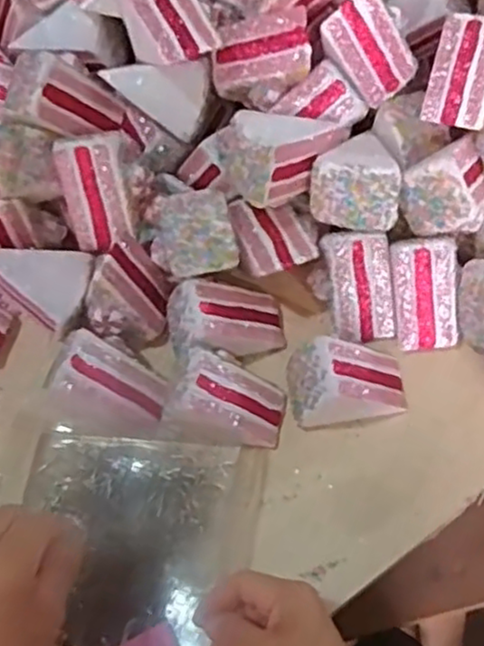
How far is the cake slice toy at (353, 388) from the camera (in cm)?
52.6
